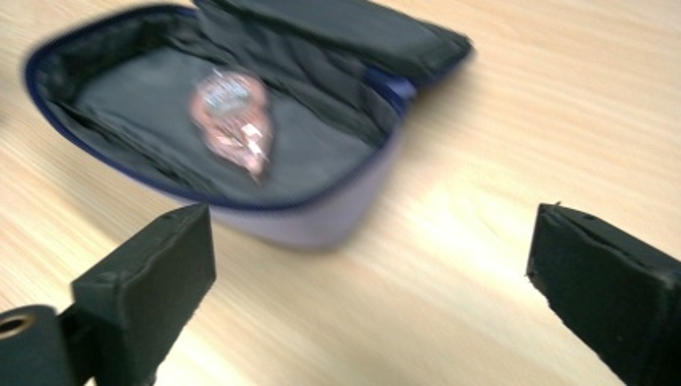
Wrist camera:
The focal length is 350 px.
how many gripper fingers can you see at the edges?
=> two
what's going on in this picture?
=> a robot gripper is over a light wood-look surface near a purple-blue case with a dark lining and a small pinkish wrapped item inside.
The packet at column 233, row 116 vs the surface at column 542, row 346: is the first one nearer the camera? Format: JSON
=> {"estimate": false}
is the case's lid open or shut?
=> the lid is open.
